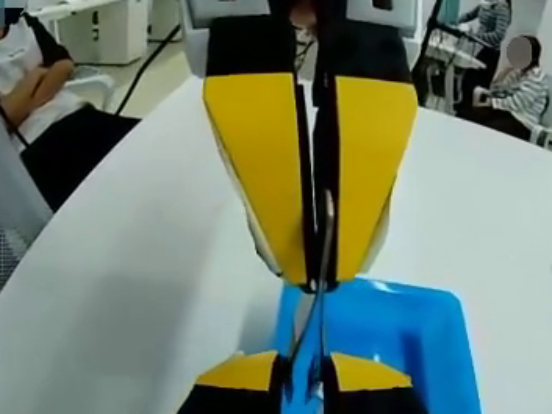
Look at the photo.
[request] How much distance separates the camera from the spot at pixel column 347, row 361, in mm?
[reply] Roughly 97 mm from the viewpoint.
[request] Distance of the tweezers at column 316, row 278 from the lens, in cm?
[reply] Maybe 7.1 cm.
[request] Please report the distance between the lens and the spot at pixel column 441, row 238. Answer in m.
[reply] The depth is 0.326 m.
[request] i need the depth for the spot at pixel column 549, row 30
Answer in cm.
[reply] 239.9 cm, roughly.
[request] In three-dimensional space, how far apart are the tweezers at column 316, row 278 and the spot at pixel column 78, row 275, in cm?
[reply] Just about 24.3 cm.
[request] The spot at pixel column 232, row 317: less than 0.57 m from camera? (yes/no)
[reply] yes
